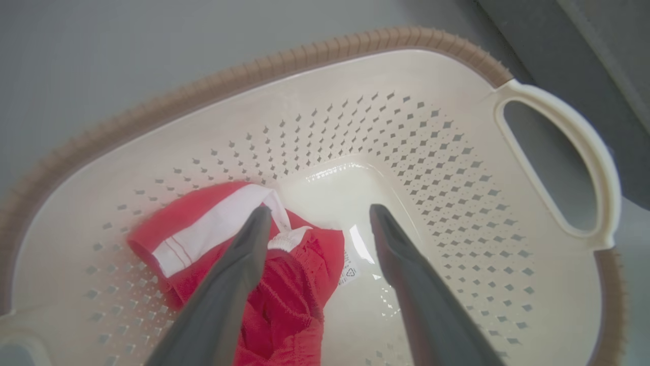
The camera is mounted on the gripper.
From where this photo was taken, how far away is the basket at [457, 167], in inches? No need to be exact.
About 8 inches
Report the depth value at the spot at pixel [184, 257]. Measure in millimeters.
About 188 millimeters
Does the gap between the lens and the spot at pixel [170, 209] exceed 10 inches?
No
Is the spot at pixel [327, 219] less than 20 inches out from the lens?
Yes
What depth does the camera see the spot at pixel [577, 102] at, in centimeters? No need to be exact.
About 25 centimeters
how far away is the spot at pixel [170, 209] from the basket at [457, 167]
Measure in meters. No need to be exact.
About 0.22 meters
